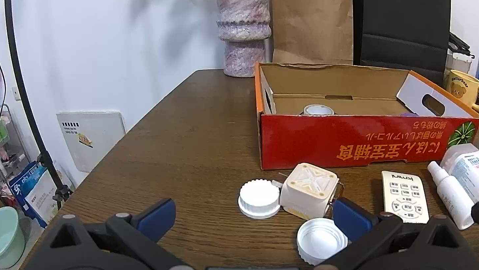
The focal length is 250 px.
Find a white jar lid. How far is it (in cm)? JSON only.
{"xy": [258, 195], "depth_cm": 22.7}
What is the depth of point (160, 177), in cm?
27.8
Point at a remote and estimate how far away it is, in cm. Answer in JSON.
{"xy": [404, 193], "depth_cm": 20.6}
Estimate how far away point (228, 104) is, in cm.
45.6
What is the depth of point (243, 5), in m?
0.500
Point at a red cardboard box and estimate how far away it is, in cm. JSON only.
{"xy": [374, 121], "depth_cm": 24.7}
